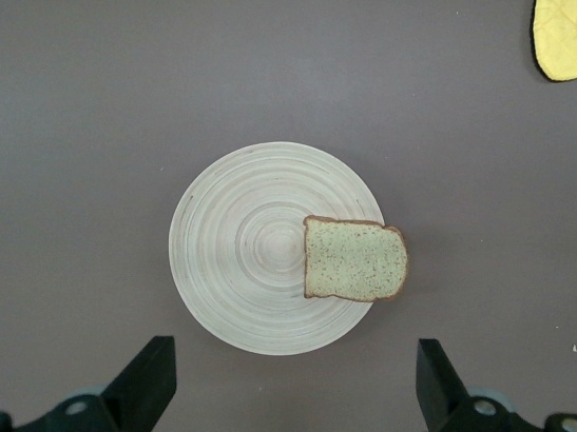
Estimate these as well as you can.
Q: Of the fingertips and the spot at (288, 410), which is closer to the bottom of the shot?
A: the spot at (288, 410)
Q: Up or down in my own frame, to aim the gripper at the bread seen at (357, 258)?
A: down
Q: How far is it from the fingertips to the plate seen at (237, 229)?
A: 431 mm
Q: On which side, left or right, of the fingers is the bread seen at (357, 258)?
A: right
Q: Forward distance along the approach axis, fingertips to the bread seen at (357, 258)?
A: 382 mm
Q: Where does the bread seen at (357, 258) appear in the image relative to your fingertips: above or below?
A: above
